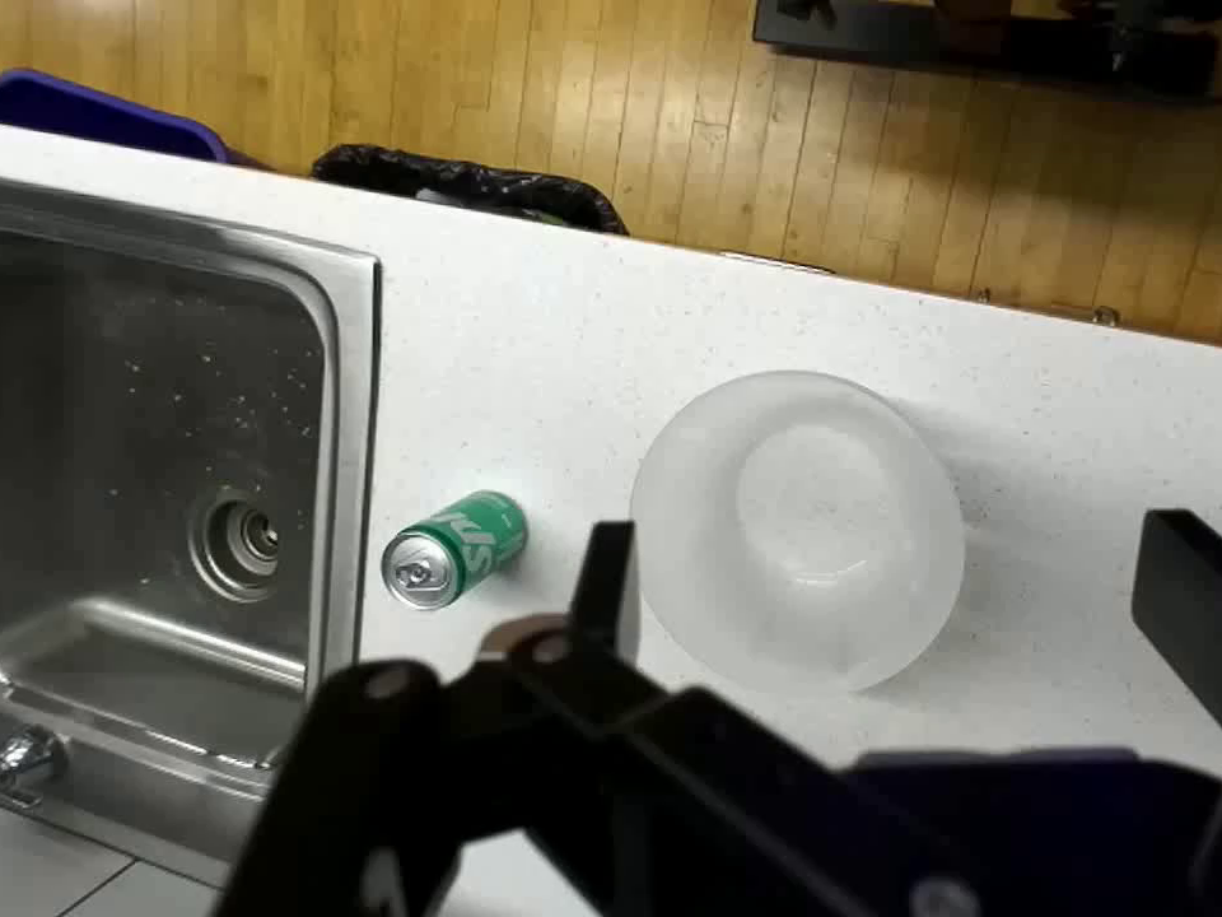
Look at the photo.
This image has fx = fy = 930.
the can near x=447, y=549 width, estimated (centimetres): 5
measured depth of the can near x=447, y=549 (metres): 0.60
